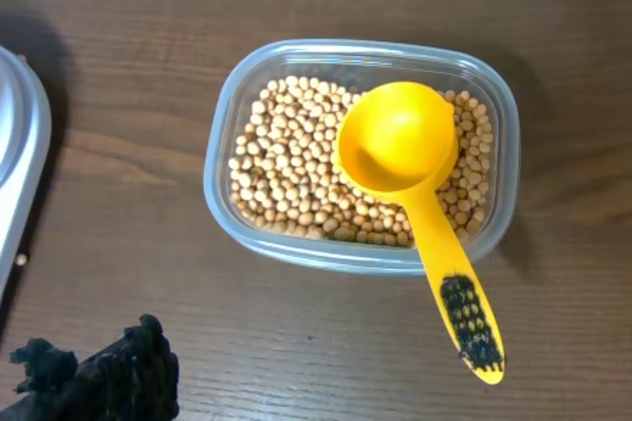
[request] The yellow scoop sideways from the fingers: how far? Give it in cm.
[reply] 0.4 centimetres to the right
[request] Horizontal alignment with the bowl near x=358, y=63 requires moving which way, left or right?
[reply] left
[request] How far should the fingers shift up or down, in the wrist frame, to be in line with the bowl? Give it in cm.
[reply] 2.4 centimetres up
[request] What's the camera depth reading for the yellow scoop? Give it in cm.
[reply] 26.3 centimetres
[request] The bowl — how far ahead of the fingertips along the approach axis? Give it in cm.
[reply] 19.1 centimetres
